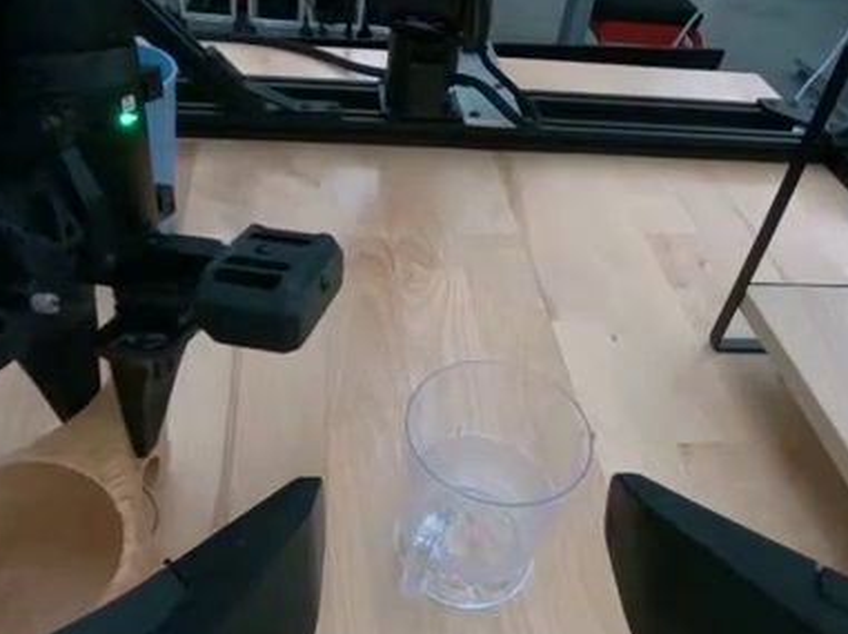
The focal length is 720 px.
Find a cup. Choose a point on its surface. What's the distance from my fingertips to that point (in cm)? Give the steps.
Where the fingertips would meet: pixel (464, 503), depth ≈ 10.9 cm
Cup: pixel (497, 426), depth ≈ 30.7 cm
Ahead = object depth - fingertip depth = 30.7 - 10.9 = 19.8 cm
Right of the fingertips ≈ 3.3 cm
Down from the fingertips ≈ 0.1 cm
Total distance = sqrt(ahead^2 + right^2 + down^2) = sqrt(19.8^2 + 3.3^2 + 0.1^2) = 20.1 cm
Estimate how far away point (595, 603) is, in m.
0.32
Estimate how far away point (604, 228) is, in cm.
52.5
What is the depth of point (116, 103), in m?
0.22
